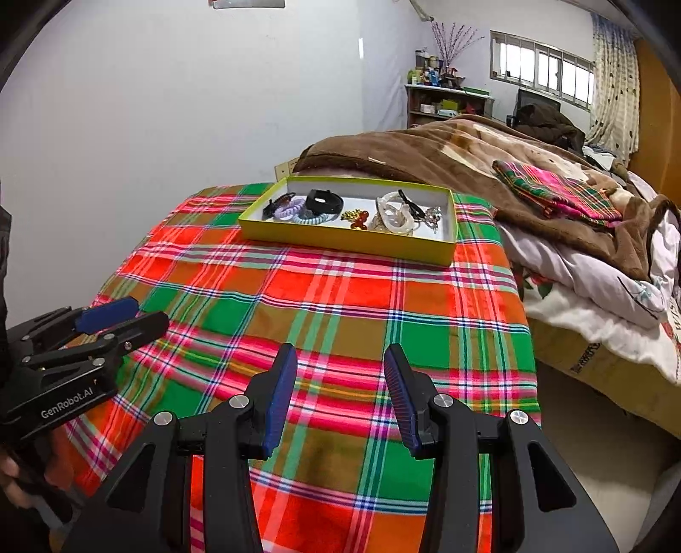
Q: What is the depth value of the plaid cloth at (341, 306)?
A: Around 24.9 cm.
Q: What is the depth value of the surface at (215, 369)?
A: Around 20.6 cm.
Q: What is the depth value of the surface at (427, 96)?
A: Around 179.9 cm.
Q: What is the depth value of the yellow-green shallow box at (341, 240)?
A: Around 30.0 cm.
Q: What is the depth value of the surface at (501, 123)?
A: Around 159.8 cm.
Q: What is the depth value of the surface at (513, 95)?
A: Around 147.8 cm.
